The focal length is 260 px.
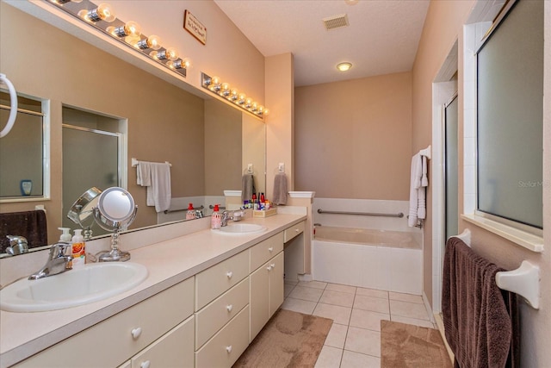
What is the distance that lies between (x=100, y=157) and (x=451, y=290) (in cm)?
185

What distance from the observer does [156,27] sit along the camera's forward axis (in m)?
1.67

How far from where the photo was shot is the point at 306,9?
225cm

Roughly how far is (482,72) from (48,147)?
199 centimetres

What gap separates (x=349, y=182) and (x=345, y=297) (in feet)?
5.44

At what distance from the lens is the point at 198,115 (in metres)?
2.06

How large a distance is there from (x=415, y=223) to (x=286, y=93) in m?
1.97

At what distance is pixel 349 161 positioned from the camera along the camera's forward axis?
3.77m

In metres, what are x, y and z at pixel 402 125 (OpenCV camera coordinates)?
(1.70, -0.79, 3.50)

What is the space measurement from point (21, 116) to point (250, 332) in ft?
5.41

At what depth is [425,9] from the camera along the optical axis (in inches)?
87.6

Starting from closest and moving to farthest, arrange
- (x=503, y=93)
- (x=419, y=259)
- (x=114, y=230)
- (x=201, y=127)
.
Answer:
1. (x=503, y=93)
2. (x=114, y=230)
3. (x=201, y=127)
4. (x=419, y=259)

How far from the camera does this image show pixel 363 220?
367 cm

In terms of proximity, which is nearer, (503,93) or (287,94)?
(503,93)

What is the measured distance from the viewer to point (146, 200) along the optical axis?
5.24 ft

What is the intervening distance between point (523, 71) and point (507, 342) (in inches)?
35.0

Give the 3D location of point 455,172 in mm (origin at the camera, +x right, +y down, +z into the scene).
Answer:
(1275, -79, 1845)

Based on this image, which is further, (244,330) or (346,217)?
(346,217)

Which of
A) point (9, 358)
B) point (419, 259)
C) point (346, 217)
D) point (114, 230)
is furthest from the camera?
point (346, 217)

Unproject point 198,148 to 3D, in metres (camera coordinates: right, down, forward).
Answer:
(-0.60, -0.27, 2.03)

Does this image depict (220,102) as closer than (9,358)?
No

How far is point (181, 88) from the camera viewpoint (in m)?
1.91

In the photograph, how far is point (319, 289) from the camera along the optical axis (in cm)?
286
